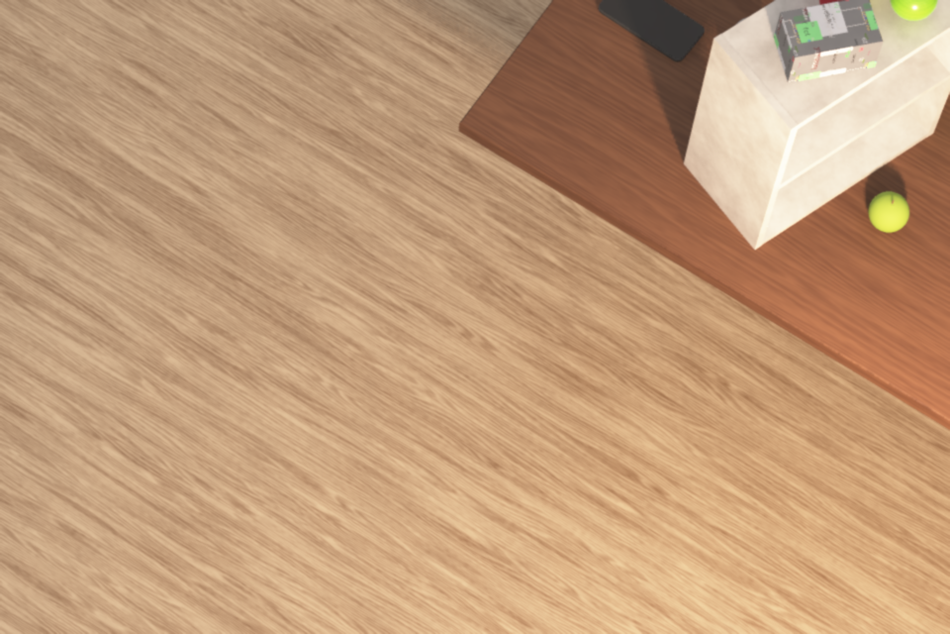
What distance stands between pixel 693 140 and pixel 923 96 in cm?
36.1

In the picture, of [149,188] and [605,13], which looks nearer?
[605,13]

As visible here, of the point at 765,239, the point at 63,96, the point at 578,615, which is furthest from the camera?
the point at 63,96

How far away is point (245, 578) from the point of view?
200.20 inches

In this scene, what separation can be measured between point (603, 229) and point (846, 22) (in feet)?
4.080

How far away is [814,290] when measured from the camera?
453.1cm

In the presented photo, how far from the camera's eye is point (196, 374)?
17.166 feet

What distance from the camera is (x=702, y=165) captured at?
455.1 centimetres

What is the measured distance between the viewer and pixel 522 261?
210.70 inches

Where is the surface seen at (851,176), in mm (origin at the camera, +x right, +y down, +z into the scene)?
(567, -211, 4599)

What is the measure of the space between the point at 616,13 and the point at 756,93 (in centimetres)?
51.7

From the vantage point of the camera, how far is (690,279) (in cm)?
535.2

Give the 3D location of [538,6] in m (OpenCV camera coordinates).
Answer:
(0.116, -0.566, 5.566)

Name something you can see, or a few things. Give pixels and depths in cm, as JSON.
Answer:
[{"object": "box", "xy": [827, 40], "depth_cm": 418.7}]

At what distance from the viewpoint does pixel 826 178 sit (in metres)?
4.595

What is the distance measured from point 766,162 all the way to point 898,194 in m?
0.303

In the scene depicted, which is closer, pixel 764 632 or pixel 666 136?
pixel 666 136

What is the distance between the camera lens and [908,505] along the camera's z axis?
5.196 m
